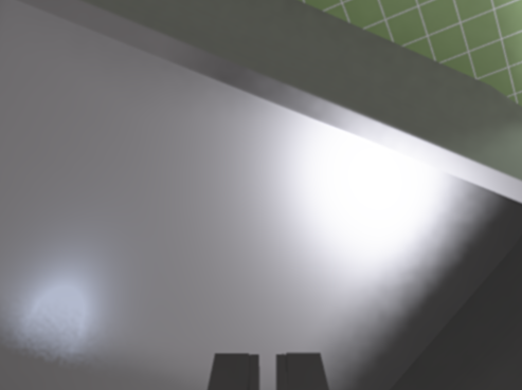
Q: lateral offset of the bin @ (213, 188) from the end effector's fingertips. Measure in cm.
Left: 1.9 centimetres.
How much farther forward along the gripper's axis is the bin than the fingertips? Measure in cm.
Around 7.8 centimetres.
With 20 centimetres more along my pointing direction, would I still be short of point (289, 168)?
Nope.
